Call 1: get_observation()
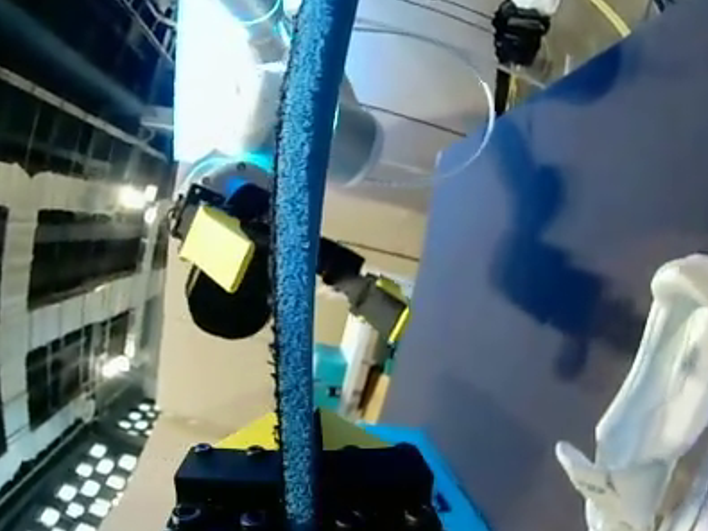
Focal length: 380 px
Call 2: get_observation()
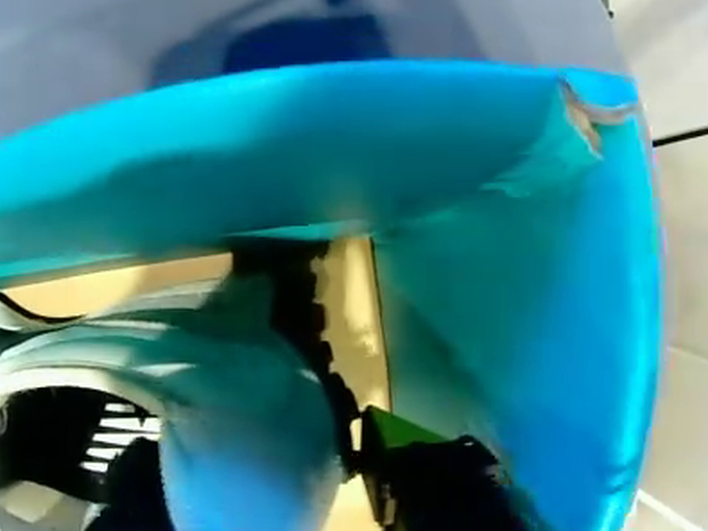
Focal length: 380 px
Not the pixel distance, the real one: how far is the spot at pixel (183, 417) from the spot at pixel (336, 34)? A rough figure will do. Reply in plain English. They're about 0.2 meters apart.
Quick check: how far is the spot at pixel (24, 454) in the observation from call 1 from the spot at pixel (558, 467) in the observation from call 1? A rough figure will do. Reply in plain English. About 6.9 meters, straight-line.
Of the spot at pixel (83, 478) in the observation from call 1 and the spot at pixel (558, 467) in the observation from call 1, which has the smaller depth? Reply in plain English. That's the spot at pixel (558, 467) in the observation from call 1.
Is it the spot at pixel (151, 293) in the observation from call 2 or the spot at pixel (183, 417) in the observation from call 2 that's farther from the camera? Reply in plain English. The spot at pixel (151, 293) in the observation from call 2 sits farther back.
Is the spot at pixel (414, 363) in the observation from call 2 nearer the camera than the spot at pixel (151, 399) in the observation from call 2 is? no
